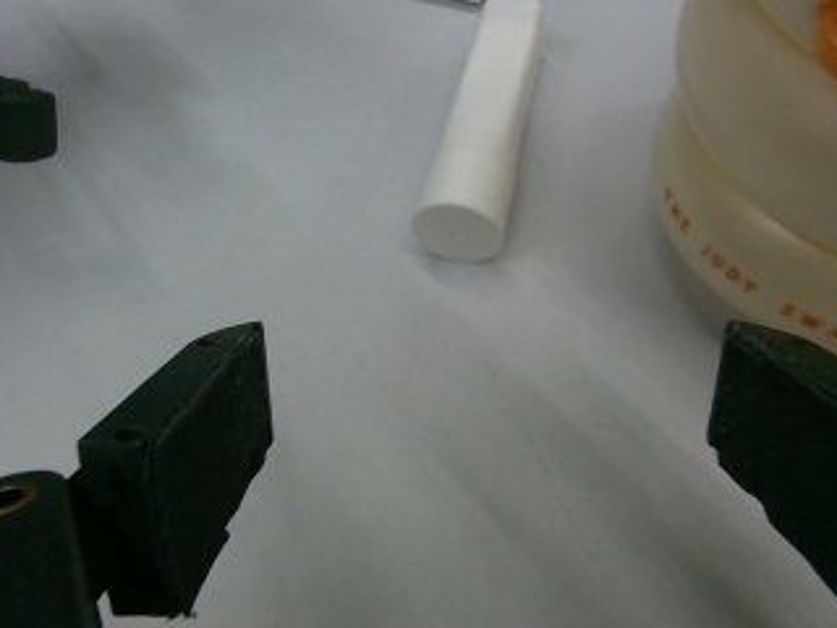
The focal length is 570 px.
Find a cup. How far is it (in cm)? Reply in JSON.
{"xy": [827, 197], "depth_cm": 9.2}
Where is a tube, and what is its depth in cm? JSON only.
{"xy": [485, 129], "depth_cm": 15.3}
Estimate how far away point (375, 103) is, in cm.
19.7
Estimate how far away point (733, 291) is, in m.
0.123
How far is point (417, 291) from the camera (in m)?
0.158
